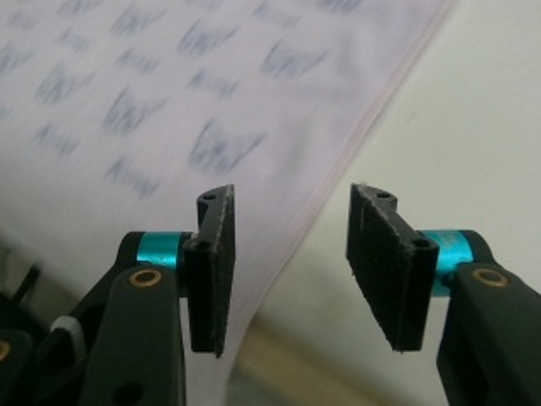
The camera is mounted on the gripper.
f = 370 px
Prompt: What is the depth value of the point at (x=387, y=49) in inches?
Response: Around 7.1 inches.

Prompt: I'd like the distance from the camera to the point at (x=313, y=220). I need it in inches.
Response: Approximately 5.3 inches.

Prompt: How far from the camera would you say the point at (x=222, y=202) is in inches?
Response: Close to 3.6 inches.

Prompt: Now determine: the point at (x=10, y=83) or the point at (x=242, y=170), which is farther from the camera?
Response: I'd go with the point at (x=10, y=83).

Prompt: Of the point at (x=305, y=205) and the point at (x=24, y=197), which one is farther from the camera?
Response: The point at (x=24, y=197).

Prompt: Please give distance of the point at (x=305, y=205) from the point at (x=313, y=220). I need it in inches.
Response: About 0.3 inches apart.

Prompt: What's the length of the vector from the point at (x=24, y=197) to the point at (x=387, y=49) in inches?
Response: approx 7.2 inches

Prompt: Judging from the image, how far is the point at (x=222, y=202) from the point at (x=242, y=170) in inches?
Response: ~2.4 inches

